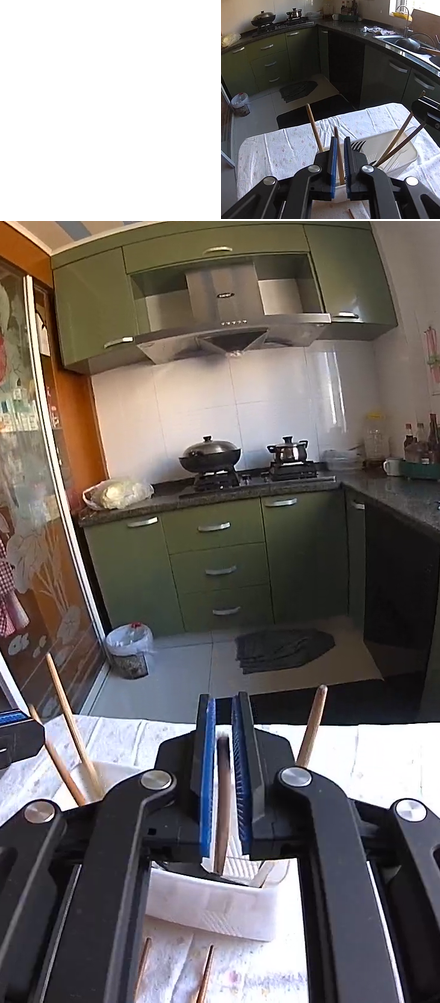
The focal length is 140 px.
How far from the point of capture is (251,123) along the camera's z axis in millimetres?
1436

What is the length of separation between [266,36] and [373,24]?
1.201 m

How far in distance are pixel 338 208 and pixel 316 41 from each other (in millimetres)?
1762

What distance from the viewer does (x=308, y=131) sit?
42.2 cm

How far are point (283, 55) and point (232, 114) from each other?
977 millimetres

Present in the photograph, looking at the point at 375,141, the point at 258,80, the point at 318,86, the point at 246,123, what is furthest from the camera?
the point at 318,86

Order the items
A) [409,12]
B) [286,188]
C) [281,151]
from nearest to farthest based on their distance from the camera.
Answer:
[286,188] → [281,151] → [409,12]

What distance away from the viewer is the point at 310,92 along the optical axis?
1.782 m

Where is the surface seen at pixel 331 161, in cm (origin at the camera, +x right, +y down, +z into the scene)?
(0.0, 3.4, 8.9)

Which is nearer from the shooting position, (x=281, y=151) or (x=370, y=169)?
(x=370, y=169)

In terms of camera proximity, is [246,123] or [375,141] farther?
[246,123]

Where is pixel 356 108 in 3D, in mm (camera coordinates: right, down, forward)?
(255, -9, 1404)

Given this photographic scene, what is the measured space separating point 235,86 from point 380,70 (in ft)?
5.356

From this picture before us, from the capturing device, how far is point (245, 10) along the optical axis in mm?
1329

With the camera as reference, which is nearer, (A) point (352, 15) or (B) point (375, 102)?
(B) point (375, 102)

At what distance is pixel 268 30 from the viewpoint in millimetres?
1400

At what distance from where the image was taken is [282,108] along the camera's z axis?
159.6cm

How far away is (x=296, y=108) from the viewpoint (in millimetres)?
1575

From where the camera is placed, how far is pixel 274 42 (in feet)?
4.592

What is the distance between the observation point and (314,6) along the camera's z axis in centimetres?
176.3

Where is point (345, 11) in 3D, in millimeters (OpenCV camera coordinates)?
(164, -1239, 1476)

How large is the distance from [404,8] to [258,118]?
2.014 metres

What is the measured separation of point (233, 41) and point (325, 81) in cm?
133.7
